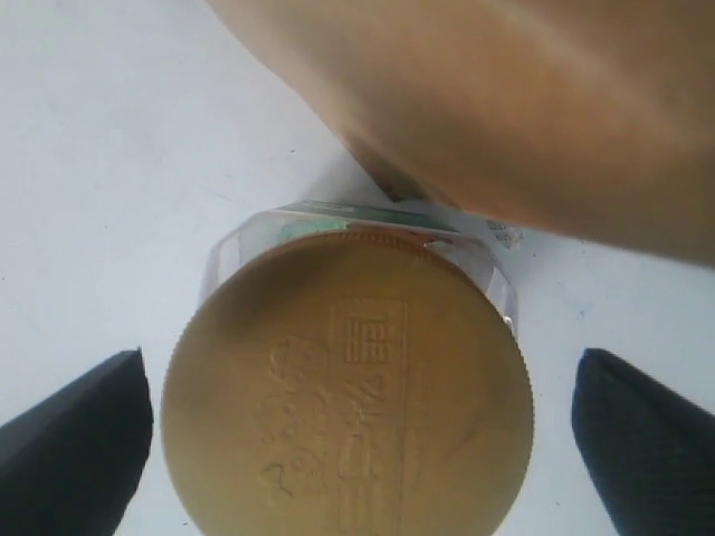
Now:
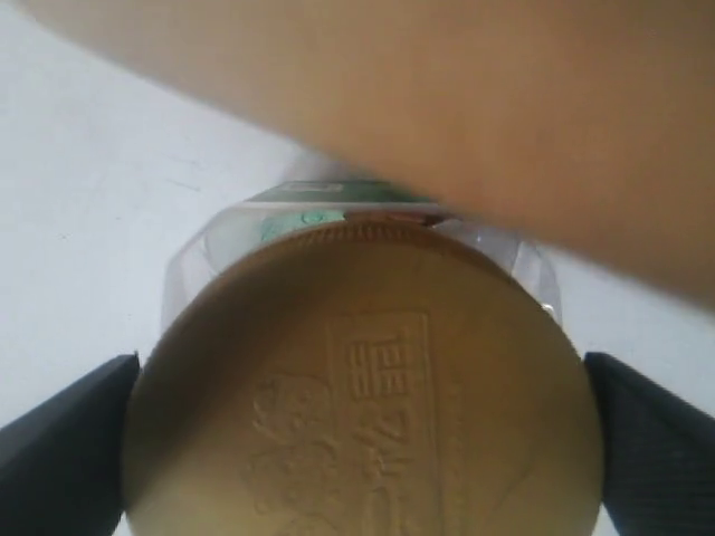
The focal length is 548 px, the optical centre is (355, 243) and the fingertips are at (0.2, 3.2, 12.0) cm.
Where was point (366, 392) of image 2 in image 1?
[355, 357]
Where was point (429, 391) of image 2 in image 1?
[403, 363]
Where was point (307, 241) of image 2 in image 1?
[325, 238]
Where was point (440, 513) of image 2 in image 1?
[401, 459]
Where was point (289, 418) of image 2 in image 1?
[295, 370]
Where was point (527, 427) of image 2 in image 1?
[475, 400]
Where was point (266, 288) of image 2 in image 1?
[289, 270]
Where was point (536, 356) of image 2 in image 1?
[488, 347]
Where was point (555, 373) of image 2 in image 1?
[501, 362]
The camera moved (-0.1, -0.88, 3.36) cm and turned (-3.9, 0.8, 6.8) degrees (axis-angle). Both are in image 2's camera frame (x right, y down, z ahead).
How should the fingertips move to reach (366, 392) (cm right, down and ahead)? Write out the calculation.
Same point in image 1: (355, 357)
Lens distortion: small
With the camera's turn undone = (355, 357) rotated by (3.9, -0.8, -6.8) degrees = (359, 318)
Shift in y = 318 − 392 = -74 px
Pixels from centre = 318 − 243 = 75 px
Depth = (focal length × move down − pixels from centre × move ahead) / shift = (548 × (-0.88) − 75 × 3.36) / (-74) = (-482.24 − 252) / (-74) = -734.24 / (-74) = 9.9 cm
Right of the camera = (x − centre x) × depth / focal length = (366 − 355) × 9.9 / 548 = 0.2 cm
Down from the camera = (y − centre y) × depth / focal length = (392 − 243) × 9.9 / 548 = 2.7 cm
Offset = (right, down, depth) − fingertips = (0.2, 2.7, 9.9) − (0.2, 3.2, 12.0) = (0.0, -0.5, -2.1) cm
Would closing now pinch that exact spot? maybe
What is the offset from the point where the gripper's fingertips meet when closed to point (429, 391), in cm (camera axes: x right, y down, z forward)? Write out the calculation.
Same point in image 1: (403, 363)
Lens distortion: small
With the camera's turn undone = (403, 363) rotated by (3.9, -0.8, -6.8) degrees = (406, 318)
Shift in y = 318 − 391 = -73 px
Pixels from centre = 318 − 243 = 75 px
Depth = (focal length × move down − pixels from centre × move ahead) / shift = (548 × (-0.88) − 75 × 3.36) / (-73) = (-482.24 − 252) / (-73) = -734.24 / (-73) = 10.1 cm
Right of the camera = (x − centre x) × depth / focal length = (429 − 355) × 10.1 / 548 = 1.4 cm
Down from the camera = (y − centre y) × depth / focal length = (391 − 243) × 10.1 / 548 = 2.7 cm
Offset = (right, down, depth) − fingertips = (1.4, 2.7, 10.1) − (0.2, 3.2, 12.0) = (1.2, -0.5, -1.9) cm
Would closing now pinch that exact spot? maybe
